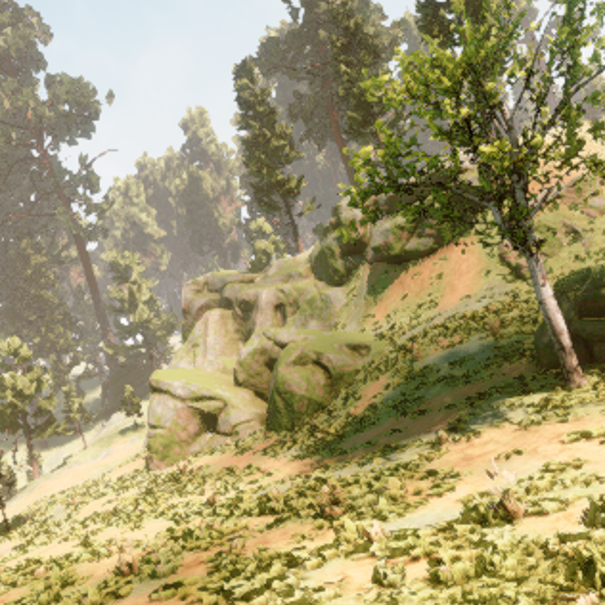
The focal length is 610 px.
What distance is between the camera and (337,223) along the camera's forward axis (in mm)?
40501

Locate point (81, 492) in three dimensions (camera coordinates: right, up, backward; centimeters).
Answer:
(-1166, -1005, -2990)

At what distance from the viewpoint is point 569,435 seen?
13699mm

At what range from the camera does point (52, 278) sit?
230 feet

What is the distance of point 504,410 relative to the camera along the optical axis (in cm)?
1677

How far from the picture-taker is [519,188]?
16.5m

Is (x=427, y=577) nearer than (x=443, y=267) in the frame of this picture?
Yes

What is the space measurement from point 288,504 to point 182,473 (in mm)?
13798

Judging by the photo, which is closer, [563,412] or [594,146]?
[563,412]

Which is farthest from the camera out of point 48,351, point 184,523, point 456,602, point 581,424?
point 48,351

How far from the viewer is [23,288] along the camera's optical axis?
73.2m

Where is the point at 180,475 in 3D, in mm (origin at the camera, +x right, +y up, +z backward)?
(-5468, -7737, -26083)

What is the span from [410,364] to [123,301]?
49148 millimetres

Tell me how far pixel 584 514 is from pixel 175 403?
24.3m

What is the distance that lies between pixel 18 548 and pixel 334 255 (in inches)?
987

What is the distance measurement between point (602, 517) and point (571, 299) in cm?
1108

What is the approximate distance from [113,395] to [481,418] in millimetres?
62520

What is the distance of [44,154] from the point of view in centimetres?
7468

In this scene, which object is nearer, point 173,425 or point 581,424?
point 581,424

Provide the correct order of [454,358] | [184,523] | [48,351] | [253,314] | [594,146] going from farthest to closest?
[48,351] > [253,314] > [594,146] > [454,358] > [184,523]

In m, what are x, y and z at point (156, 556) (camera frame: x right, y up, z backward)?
(-3.12, -5.40, -12.20)

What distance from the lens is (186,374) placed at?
110 feet

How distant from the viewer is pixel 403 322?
32.5 m
